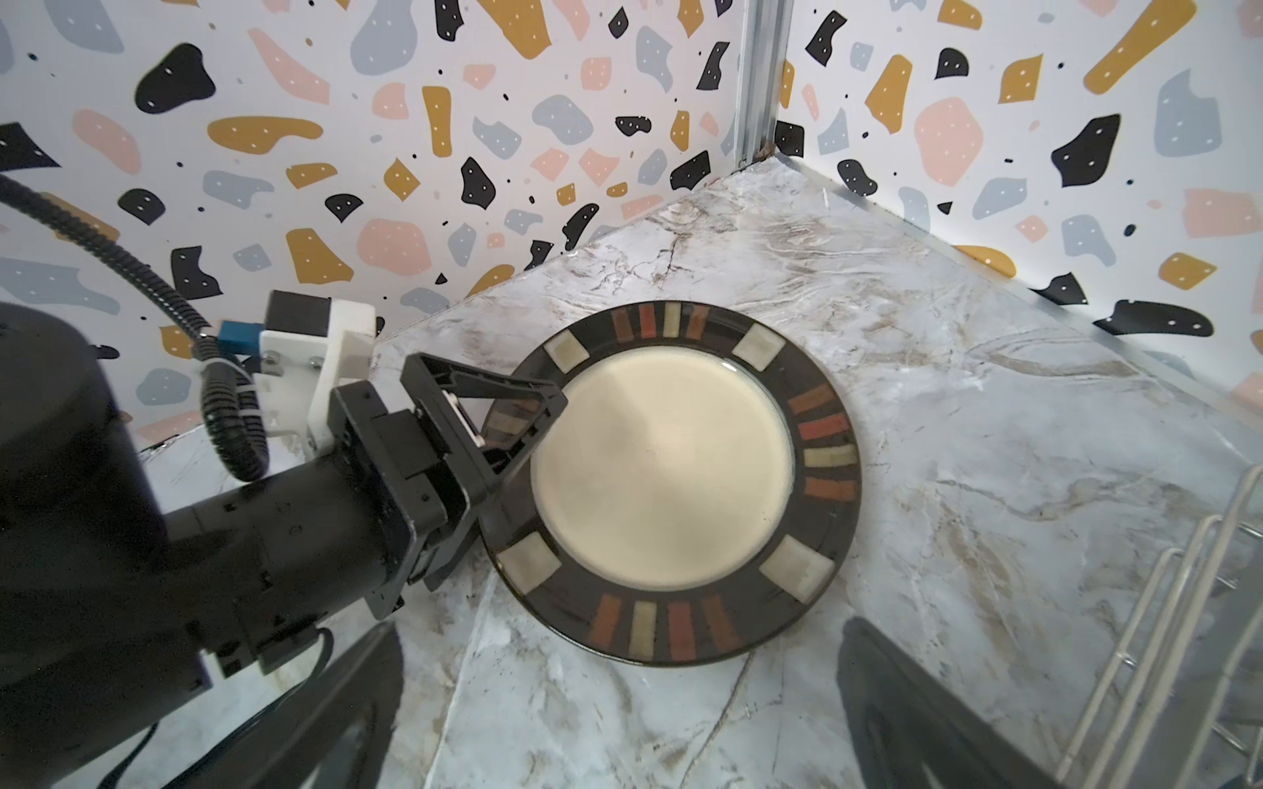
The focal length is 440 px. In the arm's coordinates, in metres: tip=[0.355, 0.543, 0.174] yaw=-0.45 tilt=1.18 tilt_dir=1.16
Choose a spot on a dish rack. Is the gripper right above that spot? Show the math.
Dish rack: at (1142, 751)
Spot straight below the gripper: (651, 728)
Error right in the picture ≈ 0.206 m
Error up in the picture ≈ -0.012 m
Picture right, in the arm's axes = (cos(yaw), sin(yaw)) = (cos(-0.45), sin(-0.45)) = (0.900, -0.435)
Picture up, in the arm's axes = (-sin(yaw), cos(yaw)) = (0.435, 0.900)
Move = error right × picture right + error up × picture up = 0.206 × (0.900, -0.435) + (-0.012) × (0.435, 0.900) = (0.180, -0.100) m
New position = tip + move = (0.355, 0.543) + (0.180, -0.100) = (0.535, 0.443) m
Distance to move = √(0.180² + (-0.100)²) = 0.206 m
Lined up (within 0.02 m)? 0.206 ≥ 0.02, so no
